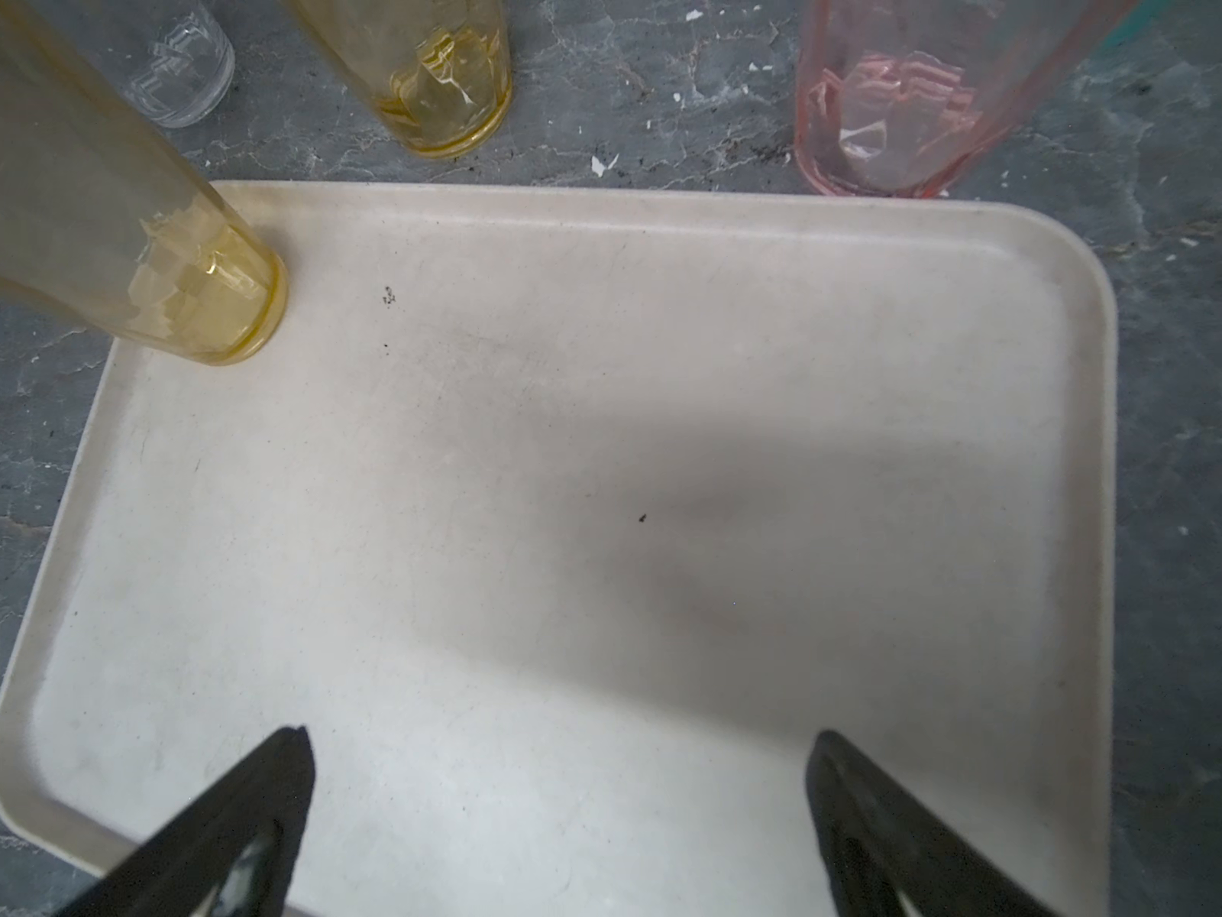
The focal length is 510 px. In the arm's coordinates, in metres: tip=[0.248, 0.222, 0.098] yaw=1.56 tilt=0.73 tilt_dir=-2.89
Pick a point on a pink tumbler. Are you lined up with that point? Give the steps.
Pink tumbler: pixel (887, 104)
Where the gripper would land if lowered vertically: (610, 678)
Offset right in the image ≈ 0.087 m
Offset up in the image ≈ 0.149 m
Image right, in the arm's axes = (cos(yaw), sin(yaw)) = (cos(1.56), sin(1.56)) = (0.011, 1.000)
Image up, in the arm's axes = (-sin(yaw), cos(yaw)) = (-1.000, 0.011)
Move = offset right × image right + offset up × image up = 0.087 × (0.011, 1.000) + 0.149 × (-1.000, 0.011) = (-0.148, 0.089) m
Goal = tip + move = (0.248, 0.222) + (-0.148, 0.089) = (0.100, 0.311) m
Distance to move = √((-0.148)² + 0.089²) = 0.173 m
Lined up (within 0.02 m)? 0.173 ≥ 0.02, so no
